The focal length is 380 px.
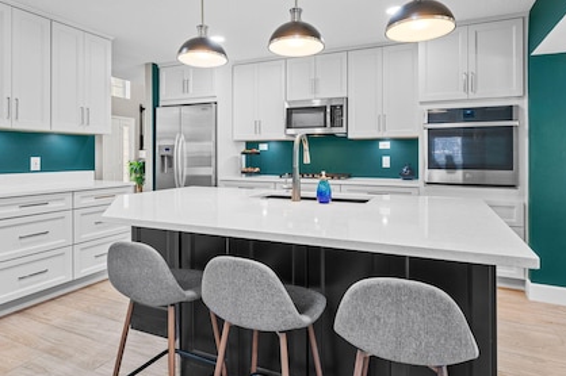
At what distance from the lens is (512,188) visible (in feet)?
11.3

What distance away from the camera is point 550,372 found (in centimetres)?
228

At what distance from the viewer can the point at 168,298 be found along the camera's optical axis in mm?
1571

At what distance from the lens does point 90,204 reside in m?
3.57

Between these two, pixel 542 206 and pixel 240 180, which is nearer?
pixel 542 206

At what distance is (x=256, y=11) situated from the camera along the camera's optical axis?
10.7 feet

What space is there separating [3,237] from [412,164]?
392 cm

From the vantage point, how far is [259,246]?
1882mm

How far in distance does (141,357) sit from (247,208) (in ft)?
3.87

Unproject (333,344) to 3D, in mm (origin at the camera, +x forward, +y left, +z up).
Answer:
(1747, -222, -678)

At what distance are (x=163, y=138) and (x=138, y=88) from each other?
3978mm

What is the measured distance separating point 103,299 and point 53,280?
1.43ft

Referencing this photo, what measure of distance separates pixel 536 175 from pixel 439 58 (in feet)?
4.42

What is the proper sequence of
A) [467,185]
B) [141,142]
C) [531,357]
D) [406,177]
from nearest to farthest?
[531,357]
[467,185]
[406,177]
[141,142]

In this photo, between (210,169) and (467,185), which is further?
(210,169)

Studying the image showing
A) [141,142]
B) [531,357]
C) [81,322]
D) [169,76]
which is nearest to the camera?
[531,357]

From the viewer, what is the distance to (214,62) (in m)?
2.56

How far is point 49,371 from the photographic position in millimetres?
2283

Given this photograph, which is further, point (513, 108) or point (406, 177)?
point (406, 177)

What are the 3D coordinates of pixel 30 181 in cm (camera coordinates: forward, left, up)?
(367, 241, 7)

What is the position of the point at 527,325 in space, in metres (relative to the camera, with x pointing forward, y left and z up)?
(2.90, -1.78, -0.99)

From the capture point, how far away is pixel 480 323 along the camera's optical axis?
4.72ft

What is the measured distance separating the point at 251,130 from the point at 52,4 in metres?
2.43
